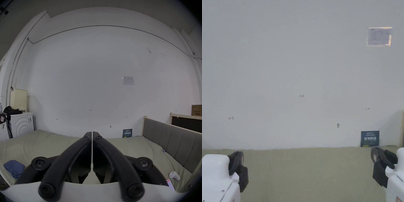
How far would I have to move to get from the surface at (x=62, y=111) to the olive-green bed @ (x=50, y=145) in a straight line? Reply in plain English.

approx 0.65 m

Judging by depth only, is the surface at (x=78, y=38) nearer to the viewer than the olive-green bed @ (x=50, y=145)? Yes or no?

no

In terms of depth, which comes first from the camera: the surface at (x=62, y=111) or the surface at (x=36, y=145)? Reply in plain English.

I'd say the surface at (x=36, y=145).

Let me know the depth of the surface at (x=69, y=120). Reply in plain English.

It's 1.21 m away.

does the camera sit more than 2 m from the surface at (x=118, y=136)
Yes or no?

no

